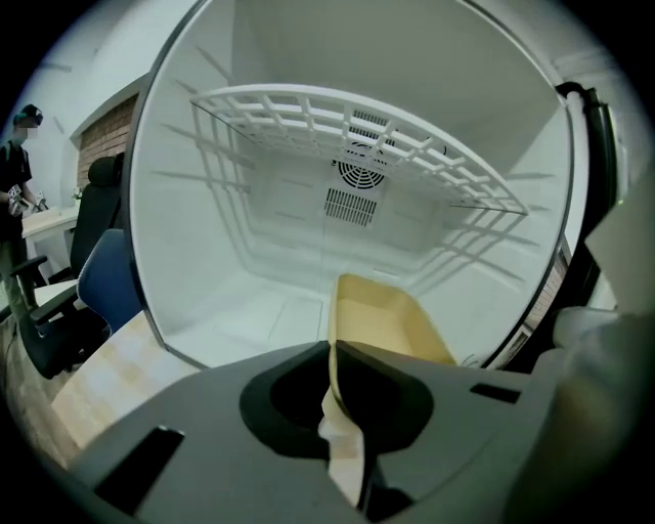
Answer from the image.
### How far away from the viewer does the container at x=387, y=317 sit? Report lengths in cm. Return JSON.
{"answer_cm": 19.1}

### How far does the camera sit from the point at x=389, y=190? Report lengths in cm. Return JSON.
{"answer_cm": 25.7}

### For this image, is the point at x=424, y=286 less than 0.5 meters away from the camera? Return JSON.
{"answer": true}

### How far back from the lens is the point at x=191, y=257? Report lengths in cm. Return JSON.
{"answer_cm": 15.6}

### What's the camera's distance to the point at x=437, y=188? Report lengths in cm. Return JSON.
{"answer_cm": 19.3}

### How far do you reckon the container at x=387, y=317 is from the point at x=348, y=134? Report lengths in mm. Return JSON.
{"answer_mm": 220}

